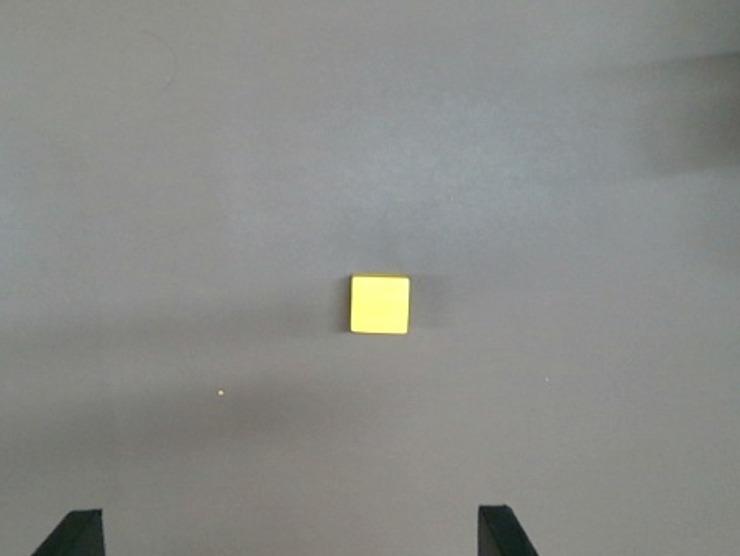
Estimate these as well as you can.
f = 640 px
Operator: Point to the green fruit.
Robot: Can't see any green fruit
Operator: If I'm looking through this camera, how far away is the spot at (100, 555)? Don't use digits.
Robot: Fourteen centimetres
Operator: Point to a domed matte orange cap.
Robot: Not in view
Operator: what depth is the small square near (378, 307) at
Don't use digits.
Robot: Fifty-five centimetres
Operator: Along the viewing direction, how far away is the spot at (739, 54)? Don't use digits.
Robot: Fifty-nine centimetres
